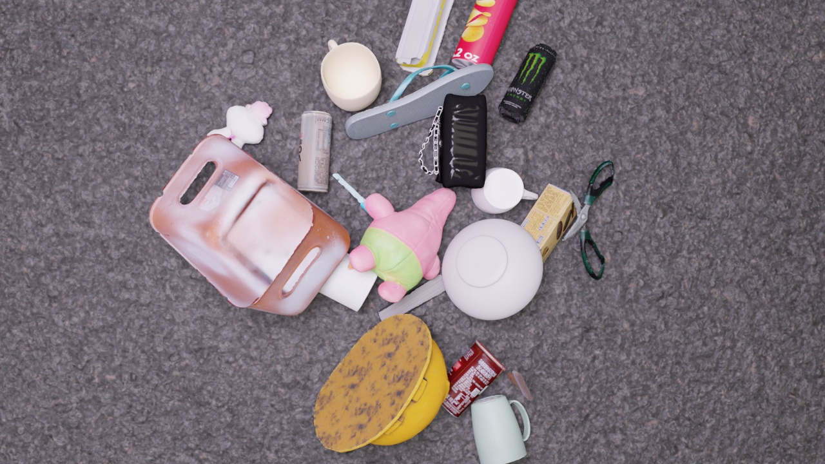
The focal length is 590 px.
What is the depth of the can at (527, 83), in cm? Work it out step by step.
Edges: (547, 45), (508, 120)
Real span parallel to the image plane: about 14.9 cm
Span in pixels = sqrt((547 - 508)^2 + (120 - 45)^2) = 85 px
Distance from the camera = focal length * real span / span in pixels = 590 * 14.9 / 85 = 103.4 cm
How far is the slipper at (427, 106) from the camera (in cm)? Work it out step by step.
Edges: (347, 136), (493, 71)
Real span parallel to the image plane: about 27.5 cm
Span in pixels = sqrt((493 - 347)^2 + (136 - 71)^2) = 160 px
Distance from the camera = focal length * real span / span in pixels = 590 * 27.5 / 160 = 101.4 cm
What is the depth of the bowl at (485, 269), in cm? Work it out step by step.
Edges: (441, 269), (543, 269)
Real span parallel to the image plane: about 17.1 cm
Span in pixels = 543 - 441 = 102 px
Distance from the camera = focal length * real span / span in pixels = 590 * 17.1 / 102 = 98.9 cm
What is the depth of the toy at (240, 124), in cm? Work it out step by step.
Edges: (207, 135), (272, 109)
Real span parallel to the image plane: about 12.0 cm
Span in pixels = sqrt((272 - 207)^2 + (135 - 109)^2) = 70 px
Distance from the camera = focal length * real span / span in pixels = 590 * 12.0 / 70 = 101.1 cm
